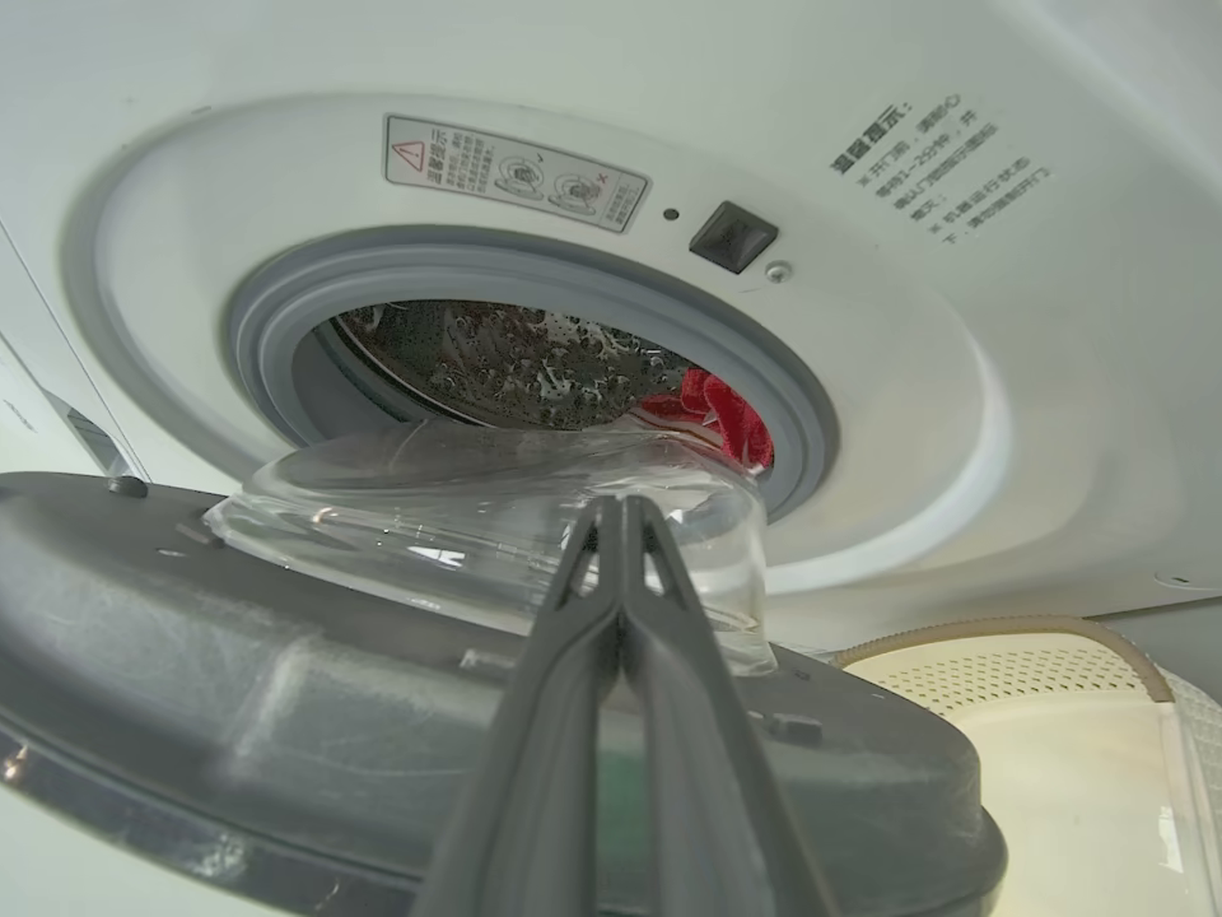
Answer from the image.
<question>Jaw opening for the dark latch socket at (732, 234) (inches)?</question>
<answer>0.8</answer>
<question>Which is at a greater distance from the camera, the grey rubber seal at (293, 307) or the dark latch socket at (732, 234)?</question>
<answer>grey rubber seal</answer>
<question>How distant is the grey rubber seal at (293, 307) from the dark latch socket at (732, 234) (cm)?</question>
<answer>18.4</answer>
